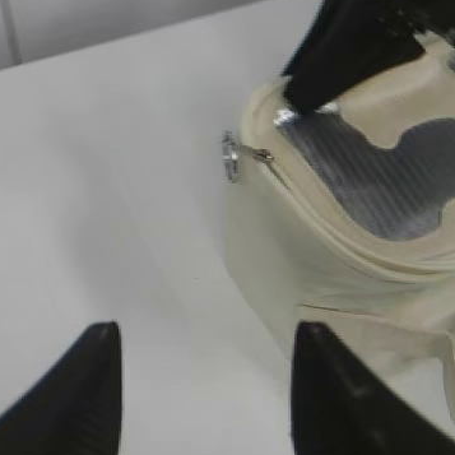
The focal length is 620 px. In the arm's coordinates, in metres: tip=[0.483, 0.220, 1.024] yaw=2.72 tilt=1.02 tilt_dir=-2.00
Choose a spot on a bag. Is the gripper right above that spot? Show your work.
Bag: at (397, 216)
Spot straight below the gripper: below the image
Gap right in the image ≈ 0.096 m
Gap up in the image ≈ 0.130 m
Image right, in the arm's axes = (cos(yaw), sin(yaw)) = (cos(2.72), sin(2.72)) = (-0.912, 0.409)
Image up, in the arm's axes = (-sin(yaw), cos(yaw)) = (-0.409, -0.912)
Move = gap right · image right + gap up · image up = 0.096 · (-0.912, 0.409) + 0.130 · (-0.409, -0.912) = (-0.141, -0.079) m
Goal = tip + move = (0.483, 0.220) + (-0.141, -0.079) = (0.342, 0.141) m
Distance to move = √((-0.141)² + (-0.079)²) = 0.162 m
Lined up (within 0.02 m)? 0.162 ≥ 0.02, so no
